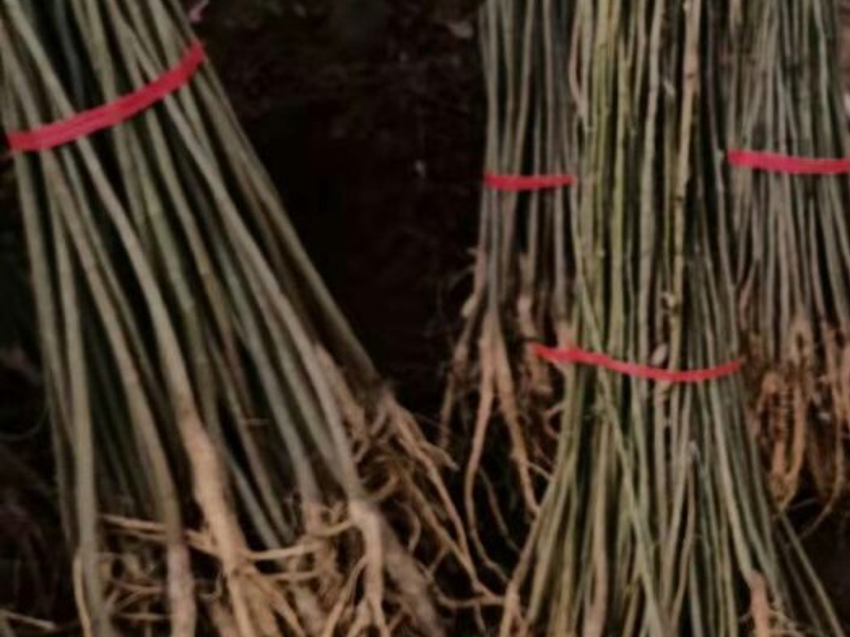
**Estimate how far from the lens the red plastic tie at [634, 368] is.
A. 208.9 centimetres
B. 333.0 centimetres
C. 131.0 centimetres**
A

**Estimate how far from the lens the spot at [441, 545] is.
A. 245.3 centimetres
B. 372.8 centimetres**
A

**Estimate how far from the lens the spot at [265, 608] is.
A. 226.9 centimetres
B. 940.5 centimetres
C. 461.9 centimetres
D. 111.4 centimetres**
A

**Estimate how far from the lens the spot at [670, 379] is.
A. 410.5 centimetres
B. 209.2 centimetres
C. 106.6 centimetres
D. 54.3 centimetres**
B

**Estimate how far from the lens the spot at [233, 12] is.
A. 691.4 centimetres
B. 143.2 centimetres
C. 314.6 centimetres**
C

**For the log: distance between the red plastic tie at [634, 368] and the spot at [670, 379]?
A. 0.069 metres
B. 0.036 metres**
B

